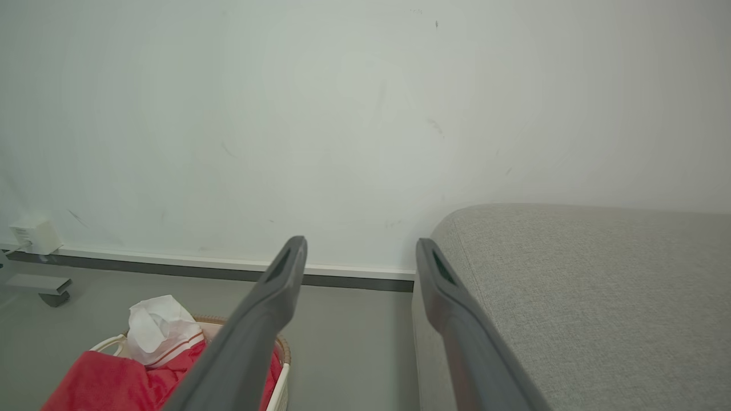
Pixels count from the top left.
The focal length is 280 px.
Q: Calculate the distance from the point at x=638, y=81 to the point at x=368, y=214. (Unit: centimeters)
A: 55.9 cm
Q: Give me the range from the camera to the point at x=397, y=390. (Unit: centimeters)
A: 53.4 cm
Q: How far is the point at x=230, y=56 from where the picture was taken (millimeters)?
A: 493 mm
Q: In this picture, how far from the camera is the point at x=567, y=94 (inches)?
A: 18.8 in
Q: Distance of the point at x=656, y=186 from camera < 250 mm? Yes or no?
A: No
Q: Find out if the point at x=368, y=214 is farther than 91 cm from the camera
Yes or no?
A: No
